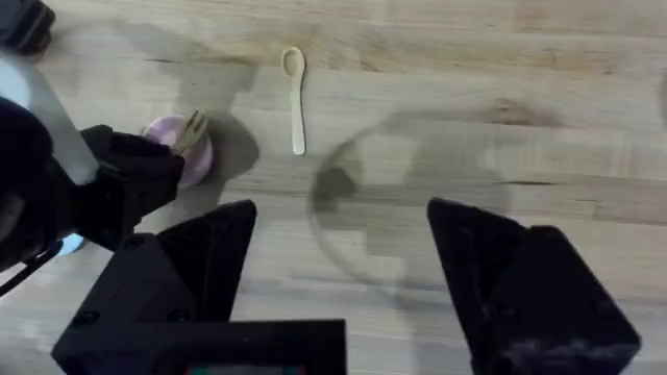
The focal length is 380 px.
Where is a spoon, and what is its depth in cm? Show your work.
Pixel: (296, 98)
Endpoints: (293, 46), (293, 152)
Apparent size = 152 - 46 = 106 px
True size ≈ 10.9 cm
Distance = focal length * true size / apparent size = 380 * 10.9 / 106 = 39.1 cm
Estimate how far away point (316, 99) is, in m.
0.398
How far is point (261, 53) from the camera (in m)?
0.398
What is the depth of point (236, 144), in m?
0.408
